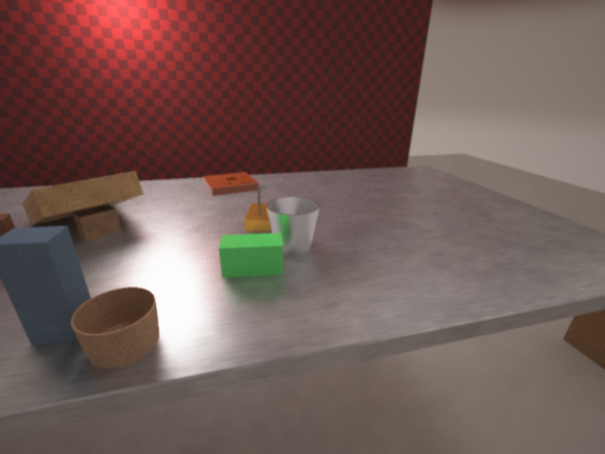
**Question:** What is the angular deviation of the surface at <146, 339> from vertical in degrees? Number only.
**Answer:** 5

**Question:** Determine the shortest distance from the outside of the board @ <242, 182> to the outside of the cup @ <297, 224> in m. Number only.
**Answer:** 0.286

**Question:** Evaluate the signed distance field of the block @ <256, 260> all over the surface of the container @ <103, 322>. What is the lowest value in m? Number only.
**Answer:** 0.109

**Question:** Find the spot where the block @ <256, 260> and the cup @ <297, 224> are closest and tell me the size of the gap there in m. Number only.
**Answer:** 0.012

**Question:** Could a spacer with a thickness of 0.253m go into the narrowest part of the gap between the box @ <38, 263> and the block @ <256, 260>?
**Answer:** No

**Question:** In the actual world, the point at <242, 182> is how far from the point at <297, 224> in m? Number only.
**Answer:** 0.390

